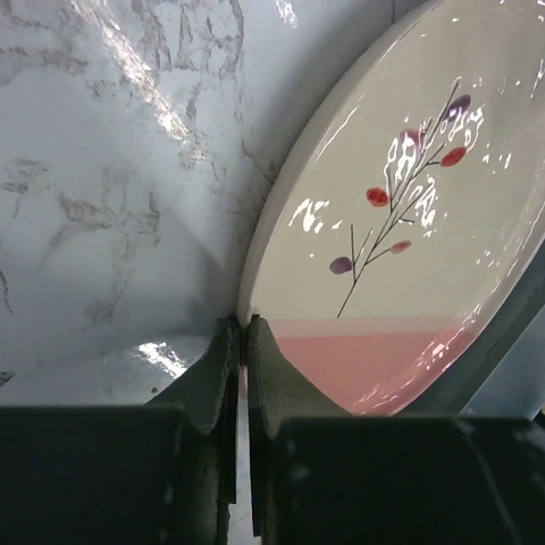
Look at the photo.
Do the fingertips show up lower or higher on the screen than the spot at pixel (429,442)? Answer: Higher.
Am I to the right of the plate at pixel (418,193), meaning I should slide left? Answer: No.
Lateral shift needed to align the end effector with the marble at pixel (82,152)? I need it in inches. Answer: Left: 1.4 inches.
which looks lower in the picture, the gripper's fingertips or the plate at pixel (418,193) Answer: The gripper's fingertips.
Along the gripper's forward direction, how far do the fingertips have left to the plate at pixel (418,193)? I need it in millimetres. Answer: Roughly 50 millimetres.
